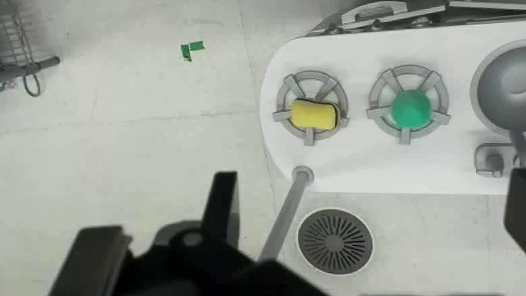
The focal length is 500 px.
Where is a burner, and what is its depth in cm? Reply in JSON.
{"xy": [408, 74], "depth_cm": 85.9}
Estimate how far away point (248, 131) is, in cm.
149.9
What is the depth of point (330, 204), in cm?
151.3
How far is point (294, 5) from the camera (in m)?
1.333
